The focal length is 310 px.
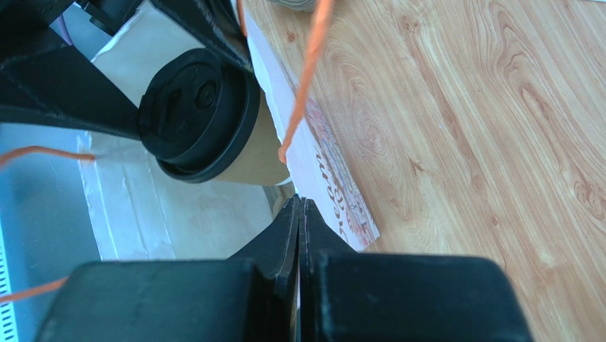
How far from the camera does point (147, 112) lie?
0.191 meters

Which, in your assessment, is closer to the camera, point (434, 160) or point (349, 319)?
point (349, 319)

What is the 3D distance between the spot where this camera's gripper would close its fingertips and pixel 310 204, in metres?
0.017

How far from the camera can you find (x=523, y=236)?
359 millimetres

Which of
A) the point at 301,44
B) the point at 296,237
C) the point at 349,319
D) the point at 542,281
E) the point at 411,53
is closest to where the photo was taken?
the point at 349,319

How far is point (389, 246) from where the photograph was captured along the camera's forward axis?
0.395 metres

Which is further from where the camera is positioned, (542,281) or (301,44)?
(301,44)

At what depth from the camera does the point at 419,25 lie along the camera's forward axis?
418 mm

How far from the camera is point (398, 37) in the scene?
423 mm

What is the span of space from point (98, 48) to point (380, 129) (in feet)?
1.697

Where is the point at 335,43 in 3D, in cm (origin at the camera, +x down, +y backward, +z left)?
(-18.3, -44.5, -5.2)

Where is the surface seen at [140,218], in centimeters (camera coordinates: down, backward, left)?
(3.7, -22.8, 11.9)

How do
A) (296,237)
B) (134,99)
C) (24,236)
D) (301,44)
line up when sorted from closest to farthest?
(296,237), (134,99), (301,44), (24,236)

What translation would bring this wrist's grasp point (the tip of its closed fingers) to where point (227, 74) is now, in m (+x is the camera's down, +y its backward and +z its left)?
(-0.069, -0.017, 0.038)

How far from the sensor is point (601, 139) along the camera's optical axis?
0.351m

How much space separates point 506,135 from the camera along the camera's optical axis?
0.376 metres

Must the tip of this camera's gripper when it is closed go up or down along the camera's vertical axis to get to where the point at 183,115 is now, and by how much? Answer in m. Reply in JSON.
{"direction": "up", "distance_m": 0.048}

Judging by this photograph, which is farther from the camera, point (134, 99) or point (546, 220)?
point (546, 220)

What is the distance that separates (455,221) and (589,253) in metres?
0.139

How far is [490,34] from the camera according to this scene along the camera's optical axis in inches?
15.48

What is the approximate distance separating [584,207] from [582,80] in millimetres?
150

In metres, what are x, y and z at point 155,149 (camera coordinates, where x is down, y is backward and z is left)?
(-0.011, -0.181, 0.085)

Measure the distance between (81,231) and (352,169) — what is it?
47.0cm

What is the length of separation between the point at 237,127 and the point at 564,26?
440mm

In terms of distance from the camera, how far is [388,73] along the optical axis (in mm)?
421

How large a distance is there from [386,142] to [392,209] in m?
0.089

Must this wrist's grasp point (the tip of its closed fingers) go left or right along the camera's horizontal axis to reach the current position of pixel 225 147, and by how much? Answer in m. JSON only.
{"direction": "left", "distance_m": 0.040}
